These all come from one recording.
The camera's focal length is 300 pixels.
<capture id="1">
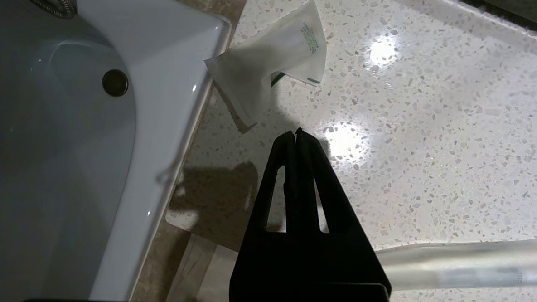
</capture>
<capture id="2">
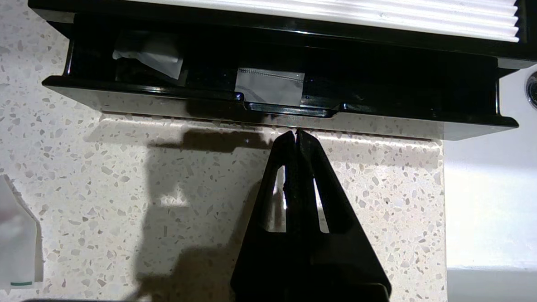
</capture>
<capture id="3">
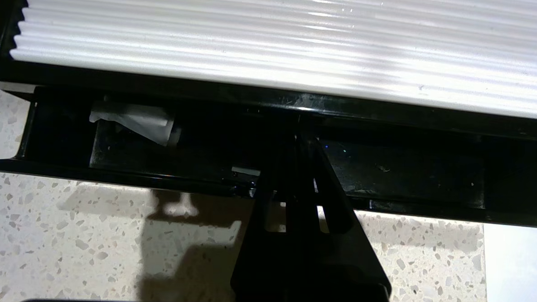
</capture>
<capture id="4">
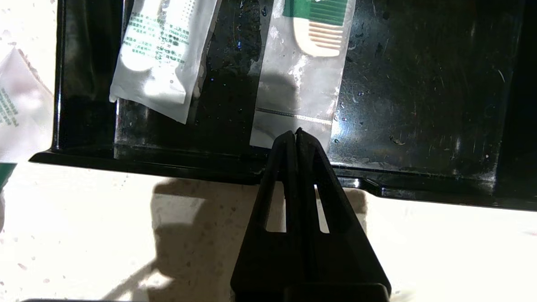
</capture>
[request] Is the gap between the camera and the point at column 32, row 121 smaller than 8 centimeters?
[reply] no
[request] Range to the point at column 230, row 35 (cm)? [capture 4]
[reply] 15.3 centimeters
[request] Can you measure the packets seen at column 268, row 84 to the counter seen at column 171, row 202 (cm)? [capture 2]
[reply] 8.9 centimeters
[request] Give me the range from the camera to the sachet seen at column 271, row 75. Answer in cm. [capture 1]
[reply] 22.0 centimeters
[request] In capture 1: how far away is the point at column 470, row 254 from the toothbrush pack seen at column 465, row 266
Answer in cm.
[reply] 1.0 centimeters
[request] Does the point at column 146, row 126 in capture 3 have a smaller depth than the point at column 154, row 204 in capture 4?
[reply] yes
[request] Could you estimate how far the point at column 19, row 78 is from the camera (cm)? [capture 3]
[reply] 9.3 centimeters
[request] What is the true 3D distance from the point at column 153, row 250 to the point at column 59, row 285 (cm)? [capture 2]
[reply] 5.5 centimeters
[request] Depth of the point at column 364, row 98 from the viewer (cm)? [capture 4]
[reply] 15.4 centimeters
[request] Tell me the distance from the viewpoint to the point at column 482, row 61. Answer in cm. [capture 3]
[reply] 9.8 centimeters
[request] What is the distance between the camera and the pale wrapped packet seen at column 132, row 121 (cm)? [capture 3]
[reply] 13.0 centimeters
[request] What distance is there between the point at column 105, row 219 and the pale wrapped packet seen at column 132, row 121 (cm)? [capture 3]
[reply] 5.8 centimeters
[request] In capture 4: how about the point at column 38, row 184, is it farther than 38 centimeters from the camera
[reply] no
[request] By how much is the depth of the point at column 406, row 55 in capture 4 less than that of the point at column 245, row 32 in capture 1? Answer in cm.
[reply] 8.0 centimeters
